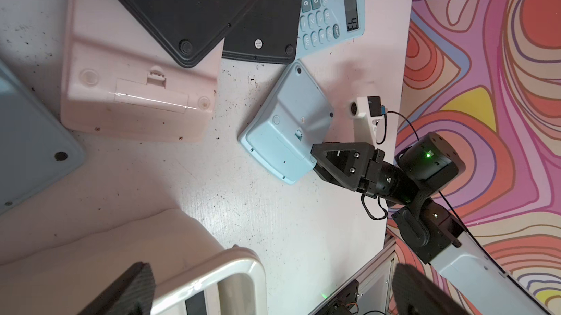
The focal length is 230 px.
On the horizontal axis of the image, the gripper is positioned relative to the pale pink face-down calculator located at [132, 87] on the right.
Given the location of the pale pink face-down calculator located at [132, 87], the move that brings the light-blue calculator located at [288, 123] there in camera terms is 13 centimeters left, 1 centimeter up and 14 centimeters back.
